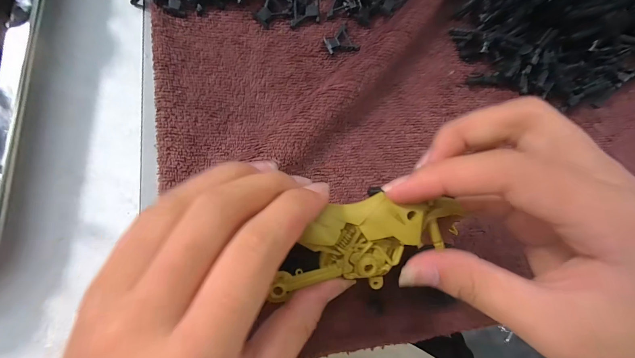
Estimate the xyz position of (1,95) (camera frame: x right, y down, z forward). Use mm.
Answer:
(-155, -41, 132)

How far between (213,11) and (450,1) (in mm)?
162

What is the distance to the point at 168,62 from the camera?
0.158m

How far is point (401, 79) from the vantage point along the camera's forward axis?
7.24 inches

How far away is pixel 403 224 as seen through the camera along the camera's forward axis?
11.9 centimetres

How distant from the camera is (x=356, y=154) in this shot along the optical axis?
17.5 centimetres

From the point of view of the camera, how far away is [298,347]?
11.1 centimetres

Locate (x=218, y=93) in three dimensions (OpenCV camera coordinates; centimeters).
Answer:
(-6.0, -5.2, 16.4)

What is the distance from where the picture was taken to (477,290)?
10.6 centimetres

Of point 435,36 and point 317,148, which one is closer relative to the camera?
point 317,148

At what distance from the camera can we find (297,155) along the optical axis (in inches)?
6.30

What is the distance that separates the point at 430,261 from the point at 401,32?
0.143 m

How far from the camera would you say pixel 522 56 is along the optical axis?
0.609ft

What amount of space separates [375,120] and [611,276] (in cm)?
12.9

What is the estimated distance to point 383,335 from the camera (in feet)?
0.535

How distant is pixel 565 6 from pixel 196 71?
0.796 feet

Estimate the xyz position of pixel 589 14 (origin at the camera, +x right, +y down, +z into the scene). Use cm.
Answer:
(17.8, -10.7, 17.7)

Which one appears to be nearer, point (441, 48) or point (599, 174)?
point (599, 174)

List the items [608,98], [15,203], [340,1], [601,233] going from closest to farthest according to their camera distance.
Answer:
1. [601,233]
2. [15,203]
3. [340,1]
4. [608,98]

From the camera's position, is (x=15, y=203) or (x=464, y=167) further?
(x=15, y=203)

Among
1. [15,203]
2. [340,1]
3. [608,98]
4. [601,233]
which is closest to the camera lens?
[601,233]

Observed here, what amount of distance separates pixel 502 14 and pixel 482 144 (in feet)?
0.449
